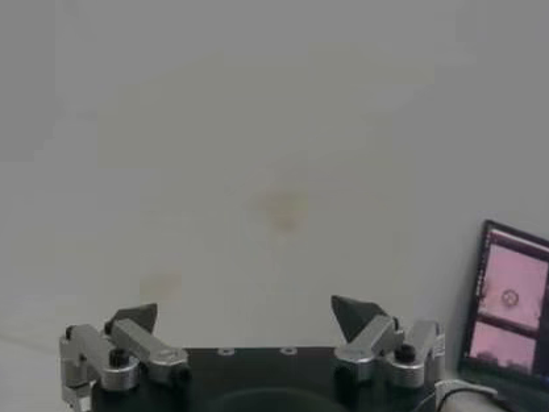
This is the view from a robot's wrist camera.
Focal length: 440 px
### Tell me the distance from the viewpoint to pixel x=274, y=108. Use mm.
The camera is 700 mm from pixel x=274, y=108.

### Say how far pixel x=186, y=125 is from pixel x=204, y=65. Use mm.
approx 101 mm

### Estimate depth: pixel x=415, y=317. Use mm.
It's 750 mm away.

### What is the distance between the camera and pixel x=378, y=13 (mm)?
It's about 734 mm away.

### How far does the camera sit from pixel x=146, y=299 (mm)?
The camera is 661 mm from pixel x=146, y=299.

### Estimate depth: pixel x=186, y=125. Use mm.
Its depth is about 672 mm.

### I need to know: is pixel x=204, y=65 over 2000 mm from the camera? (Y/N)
N

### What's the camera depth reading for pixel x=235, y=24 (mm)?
Close to 687 mm.

